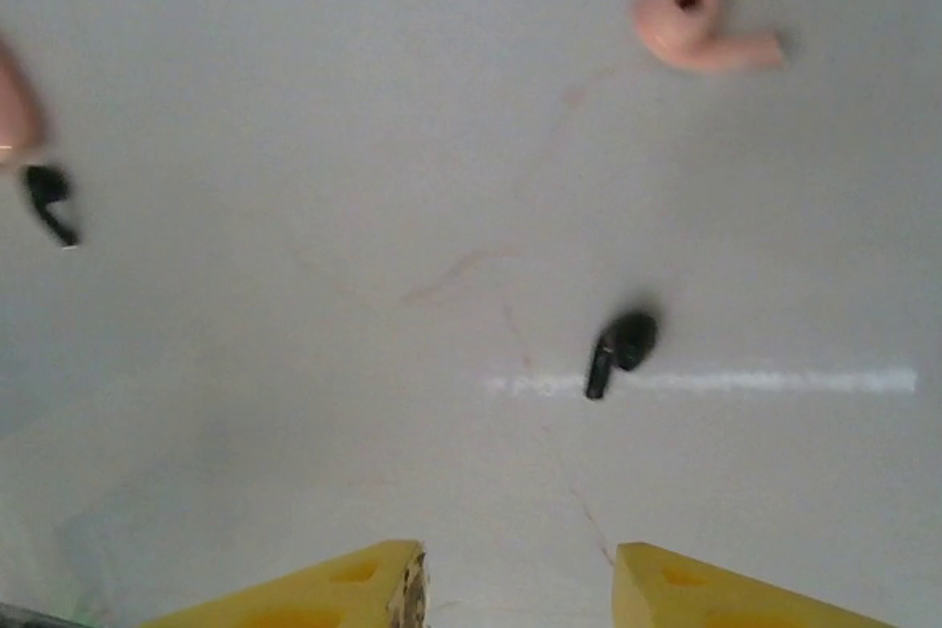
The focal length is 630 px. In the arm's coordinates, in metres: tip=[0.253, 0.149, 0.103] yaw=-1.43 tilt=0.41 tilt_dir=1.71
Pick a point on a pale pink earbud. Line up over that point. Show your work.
Pale pink earbud: pixel (702, 24)
Going straight down, the gripper lands at: (647, 342)
Gap right in the picture ~ 0.006 m
Gap up in the picture ~ 0.073 m
Picture right, in the arm's axes = (cos(yaw), sin(yaw)) = (cos(-1.43), sin(-1.43)) = (0.140, -0.990)
Picture up, in the arm's axes = (-sin(yaw), cos(yaw)) = (0.990, 0.140)
Move = gap right * picture right + gap up * picture up = 0.006 * (0.140, -0.990) + 0.073 * (0.990, 0.140) = (0.073, 0.004) m
Goal = tip + move = (0.253, 0.149) + (0.073, 0.004) = (0.326, 0.153) m
Distance to move = sqrt(0.073**2 + 0.004**2) = 0.073 m
Lined up before moving (within 0.02 m)? 0.073 >= 0.02, so no
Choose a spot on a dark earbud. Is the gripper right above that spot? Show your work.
Dark earbud: pixel (618, 347)
Going straight down, the gripper lands at: (647, 342)
Gap right in the picture ~ -0.007 m
Gap up in the picture ~ -0.002 m
Picture right, in the arm's axes = (cos(yaw), sin(yaw)) = (cos(-1.43), sin(-1.43)) = (0.140, -0.990)
Picture up, in the arm's axes = (-sin(yaw), cos(yaw)) = (0.990, 0.140)
Move = gap right * picture right + gap up * picture up = -0.007 * (0.140, -0.990) + (-0.002) * (0.990, 0.140) = (-0.003, 0.007) m
Goal = tip + move = (0.253, 0.149) + (-0.003, 0.007) = (0.250, 0.156) m
Distance to move = sqrt((-0.003)**2 + 0.007**2) = 0.008 m
Lined up (within 0.02 m)? 0.008 < 0.02, so yes
